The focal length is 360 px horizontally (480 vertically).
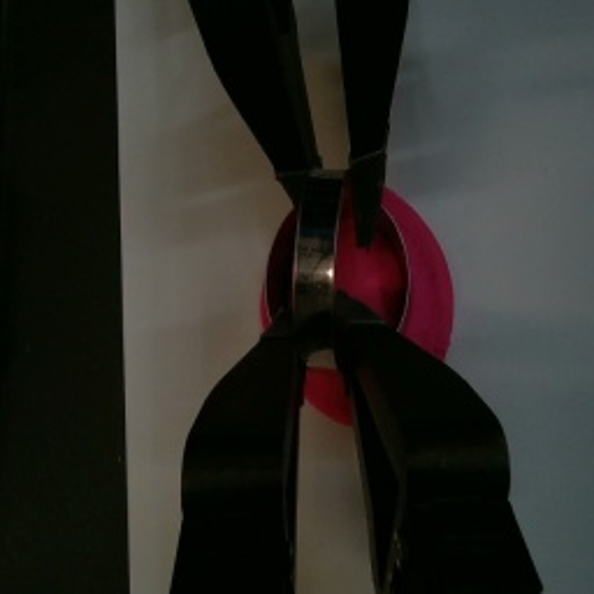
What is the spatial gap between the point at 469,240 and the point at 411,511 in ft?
0.335

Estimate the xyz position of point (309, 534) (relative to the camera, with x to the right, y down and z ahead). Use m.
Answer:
(0.006, 0.078, 0.159)

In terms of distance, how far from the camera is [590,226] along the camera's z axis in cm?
13.9

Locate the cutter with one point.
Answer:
(316, 254)

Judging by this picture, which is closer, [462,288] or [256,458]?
[256,458]

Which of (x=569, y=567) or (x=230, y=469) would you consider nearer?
(x=230, y=469)

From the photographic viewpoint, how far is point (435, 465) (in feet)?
0.231

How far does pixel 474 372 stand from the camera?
0.146 metres

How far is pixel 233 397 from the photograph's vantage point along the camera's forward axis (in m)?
0.089

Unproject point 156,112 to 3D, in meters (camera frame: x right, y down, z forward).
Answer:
(-0.069, -0.068, 0.177)

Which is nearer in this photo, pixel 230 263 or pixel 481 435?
pixel 481 435

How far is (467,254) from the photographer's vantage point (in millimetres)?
147

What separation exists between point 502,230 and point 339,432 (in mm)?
91

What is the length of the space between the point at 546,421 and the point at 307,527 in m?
0.103

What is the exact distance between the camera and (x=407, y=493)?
7.1 centimetres

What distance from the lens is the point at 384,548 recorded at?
99mm

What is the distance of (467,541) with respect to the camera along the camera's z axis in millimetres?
66

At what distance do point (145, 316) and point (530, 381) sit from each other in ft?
0.560

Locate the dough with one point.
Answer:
(428, 305)
